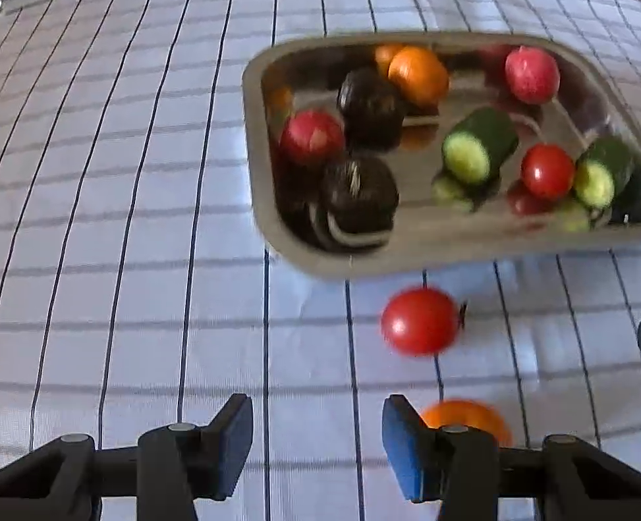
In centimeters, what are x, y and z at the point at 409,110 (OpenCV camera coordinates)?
(6.0, -10.2, 31.9)

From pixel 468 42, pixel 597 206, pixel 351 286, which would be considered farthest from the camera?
pixel 468 42

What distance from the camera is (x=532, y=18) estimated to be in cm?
39.6

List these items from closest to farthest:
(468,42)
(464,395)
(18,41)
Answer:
(464,395), (468,42), (18,41)

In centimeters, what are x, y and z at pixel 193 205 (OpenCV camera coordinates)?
(-7.4, -3.3, 28.1)

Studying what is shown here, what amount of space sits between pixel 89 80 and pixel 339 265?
0.899 ft

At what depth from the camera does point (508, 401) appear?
0.725 ft

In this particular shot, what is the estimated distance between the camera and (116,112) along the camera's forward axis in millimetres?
324

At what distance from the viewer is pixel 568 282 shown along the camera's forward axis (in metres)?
0.26

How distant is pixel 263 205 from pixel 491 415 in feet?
0.47

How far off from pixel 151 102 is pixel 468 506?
336 mm

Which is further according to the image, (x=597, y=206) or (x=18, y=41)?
(x=18, y=41)

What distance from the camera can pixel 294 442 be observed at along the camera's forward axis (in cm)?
21.2

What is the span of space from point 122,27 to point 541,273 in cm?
39.7

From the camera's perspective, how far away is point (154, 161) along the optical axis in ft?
0.98

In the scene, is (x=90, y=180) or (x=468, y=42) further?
(x=468, y=42)

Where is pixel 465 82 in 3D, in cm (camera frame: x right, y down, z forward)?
(10.5, -13.0, 33.2)

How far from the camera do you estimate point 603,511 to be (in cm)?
6.0

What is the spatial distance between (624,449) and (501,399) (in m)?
0.08

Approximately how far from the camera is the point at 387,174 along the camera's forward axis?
0.26 meters

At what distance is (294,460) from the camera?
20.8cm

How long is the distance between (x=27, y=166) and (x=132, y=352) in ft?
0.57
